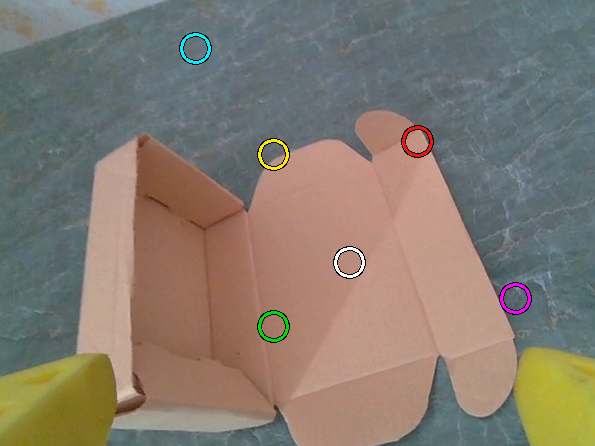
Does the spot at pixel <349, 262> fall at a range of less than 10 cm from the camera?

No

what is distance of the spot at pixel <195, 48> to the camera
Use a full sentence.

The range from the camera to the spot at pixel <195, 48> is 47.4 cm.

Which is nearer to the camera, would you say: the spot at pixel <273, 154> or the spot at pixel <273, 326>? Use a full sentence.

Out of the spot at pixel <273, 154> and the spot at pixel <273, 326>, closest to the camera is the spot at pixel <273, 326>.

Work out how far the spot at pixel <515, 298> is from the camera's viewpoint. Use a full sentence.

Along the camera's viewing axis, the spot at pixel <515, 298> is 23.8 cm out.

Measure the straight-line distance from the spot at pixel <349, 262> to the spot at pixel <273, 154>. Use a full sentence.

The straight-line distance between the spot at pixel <349, 262> and the spot at pixel <273, 154> is 11.9 cm.

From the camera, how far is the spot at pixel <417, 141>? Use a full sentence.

The depth of the spot at pixel <417, 141> is 30.7 cm.

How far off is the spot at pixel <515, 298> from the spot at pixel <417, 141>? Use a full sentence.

In the real scene, the spot at pixel <417, 141> and the spot at pixel <515, 298> are separated by 12.4 cm, point to point.

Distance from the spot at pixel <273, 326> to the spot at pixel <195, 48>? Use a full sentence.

The estimated distance from the spot at pixel <273, 326> to the spot at pixel <195, 48> is 32.8 cm.

